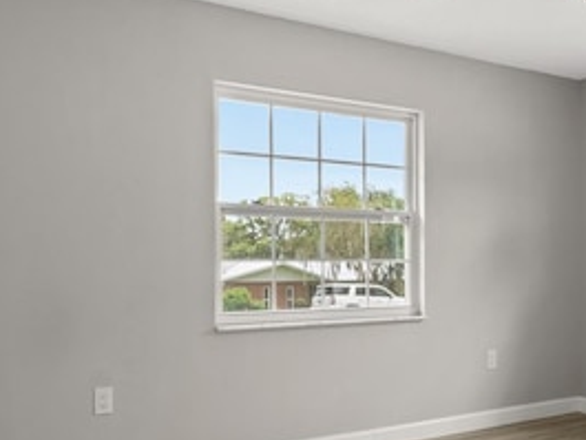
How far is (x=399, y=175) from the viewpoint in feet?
14.4

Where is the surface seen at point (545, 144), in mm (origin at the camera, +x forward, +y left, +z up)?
(4903, -1847, 539)

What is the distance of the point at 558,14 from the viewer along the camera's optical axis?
3803 mm

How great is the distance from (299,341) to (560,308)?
217 centimetres

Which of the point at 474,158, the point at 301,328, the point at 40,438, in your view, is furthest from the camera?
the point at 474,158

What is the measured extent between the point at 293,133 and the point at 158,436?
1.84 m

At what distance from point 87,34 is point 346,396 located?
2.36 m

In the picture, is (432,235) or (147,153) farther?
(432,235)

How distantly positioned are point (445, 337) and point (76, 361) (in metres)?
2.27

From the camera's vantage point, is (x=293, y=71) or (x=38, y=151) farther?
(x=293, y=71)

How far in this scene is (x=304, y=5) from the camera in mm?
3808

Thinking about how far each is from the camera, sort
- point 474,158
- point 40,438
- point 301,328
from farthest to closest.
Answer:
point 474,158
point 301,328
point 40,438

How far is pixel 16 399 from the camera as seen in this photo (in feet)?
10.5

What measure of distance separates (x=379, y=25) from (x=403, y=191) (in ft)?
3.32

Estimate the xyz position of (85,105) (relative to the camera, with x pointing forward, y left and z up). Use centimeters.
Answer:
(347, 96, 52)

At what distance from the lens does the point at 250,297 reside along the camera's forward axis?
3857 millimetres

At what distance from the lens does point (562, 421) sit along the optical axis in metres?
4.54

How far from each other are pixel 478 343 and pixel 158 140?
245 centimetres

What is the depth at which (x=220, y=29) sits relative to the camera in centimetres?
383

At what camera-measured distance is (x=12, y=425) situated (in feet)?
10.4

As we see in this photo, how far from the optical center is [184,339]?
3572 millimetres

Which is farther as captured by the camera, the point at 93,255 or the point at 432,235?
the point at 432,235

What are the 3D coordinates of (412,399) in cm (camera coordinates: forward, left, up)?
(420, -77, -114)
